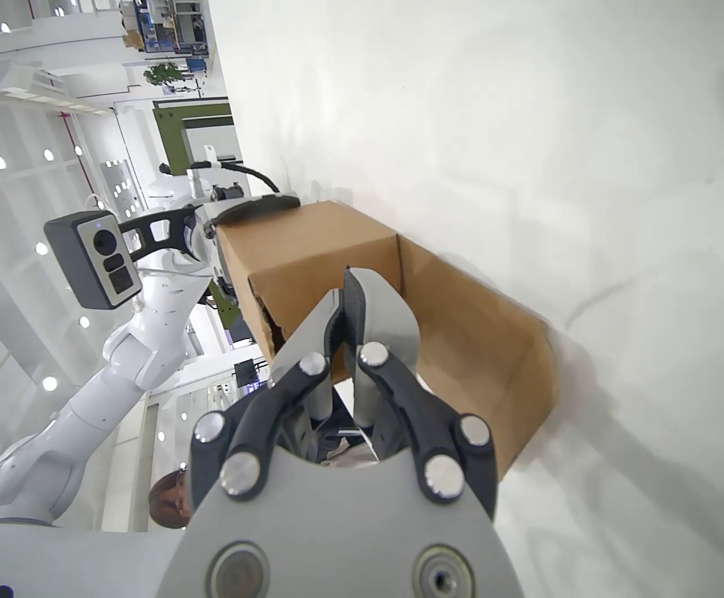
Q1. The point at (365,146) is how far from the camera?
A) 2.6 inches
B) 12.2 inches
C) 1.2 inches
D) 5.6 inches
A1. D

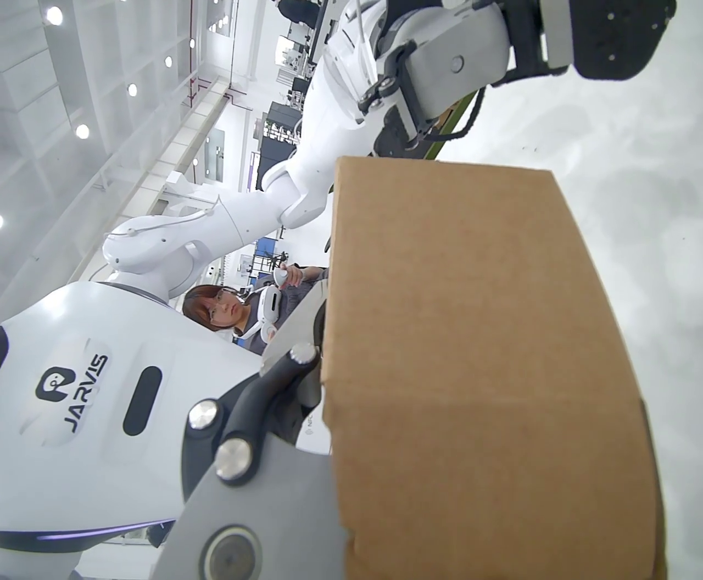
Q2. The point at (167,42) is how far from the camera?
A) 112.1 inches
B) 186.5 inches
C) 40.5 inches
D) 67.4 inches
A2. B

